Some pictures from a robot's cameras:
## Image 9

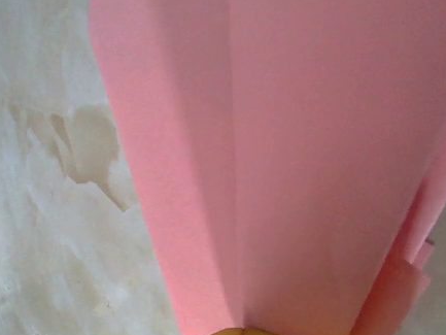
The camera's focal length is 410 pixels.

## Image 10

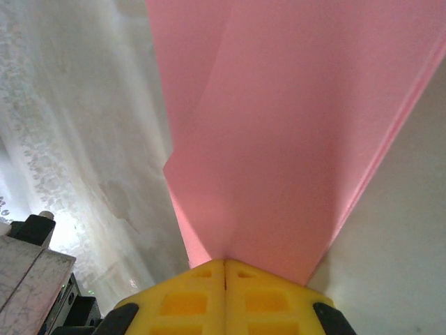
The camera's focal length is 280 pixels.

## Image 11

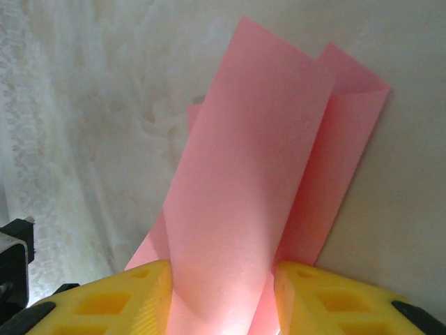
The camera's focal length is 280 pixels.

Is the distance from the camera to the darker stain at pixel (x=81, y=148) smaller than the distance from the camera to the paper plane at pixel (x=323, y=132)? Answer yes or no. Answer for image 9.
no

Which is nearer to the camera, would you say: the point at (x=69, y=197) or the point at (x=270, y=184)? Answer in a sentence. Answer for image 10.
Looking at the point at (x=69, y=197) and the point at (x=270, y=184), what sits nearer the lens is the point at (x=270, y=184).

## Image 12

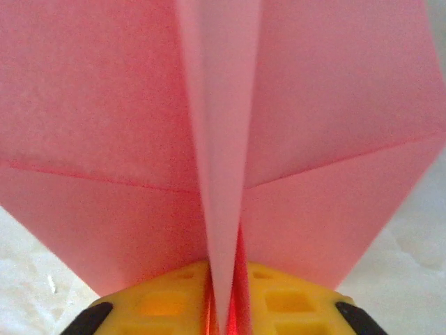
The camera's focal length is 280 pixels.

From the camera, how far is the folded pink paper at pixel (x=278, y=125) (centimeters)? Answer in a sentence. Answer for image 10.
Measured from the camera, the folded pink paper at pixel (x=278, y=125) is 6.0 cm away.

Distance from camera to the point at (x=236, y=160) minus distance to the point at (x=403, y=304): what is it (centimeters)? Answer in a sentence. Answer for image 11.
Seen from the camera, the point at (x=236, y=160) lies further off than the point at (x=403, y=304) by about 3.0 cm.

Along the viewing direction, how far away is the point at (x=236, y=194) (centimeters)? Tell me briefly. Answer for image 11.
The point at (x=236, y=194) sits 9.3 cm from the camera.

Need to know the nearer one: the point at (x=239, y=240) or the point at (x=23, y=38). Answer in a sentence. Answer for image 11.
Checking the point at (x=239, y=240) against the point at (x=23, y=38), the one with less depth is the point at (x=239, y=240).

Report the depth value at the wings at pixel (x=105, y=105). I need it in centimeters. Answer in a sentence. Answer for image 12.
The wings at pixel (x=105, y=105) are at a depth of 7.7 cm.

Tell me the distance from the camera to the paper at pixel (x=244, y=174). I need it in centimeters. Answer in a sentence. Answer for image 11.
Along the camera's viewing axis, the paper at pixel (x=244, y=174) is 9.1 cm out.

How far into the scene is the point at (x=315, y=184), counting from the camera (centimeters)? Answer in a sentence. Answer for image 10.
The point at (x=315, y=184) has a depth from the camera of 5.8 cm.

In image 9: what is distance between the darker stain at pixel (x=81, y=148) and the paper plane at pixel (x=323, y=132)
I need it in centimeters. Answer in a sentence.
The darker stain at pixel (x=81, y=148) and the paper plane at pixel (x=323, y=132) sit about 8.7 cm from each other.

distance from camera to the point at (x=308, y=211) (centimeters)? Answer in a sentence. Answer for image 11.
Relative to the camera, the point at (x=308, y=211) sits at a depth of 8.4 cm.

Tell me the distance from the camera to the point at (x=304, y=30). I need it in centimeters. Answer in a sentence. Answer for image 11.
The range from the camera to the point at (x=304, y=30) is 7.9 cm.

